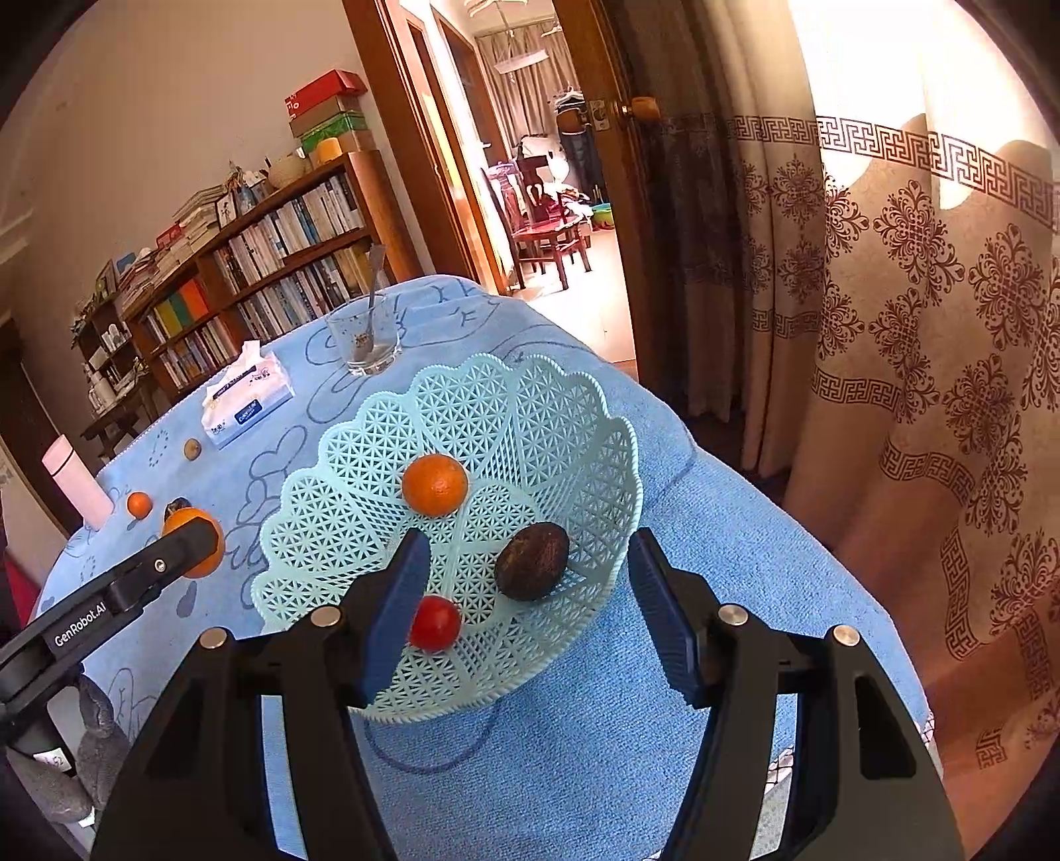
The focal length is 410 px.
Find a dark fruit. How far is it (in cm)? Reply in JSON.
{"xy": [528, 569], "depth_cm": 17.0}
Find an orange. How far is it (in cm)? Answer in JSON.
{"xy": [436, 479], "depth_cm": 22.7}
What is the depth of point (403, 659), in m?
0.170
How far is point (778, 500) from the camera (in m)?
0.885
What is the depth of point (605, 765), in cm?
11.3
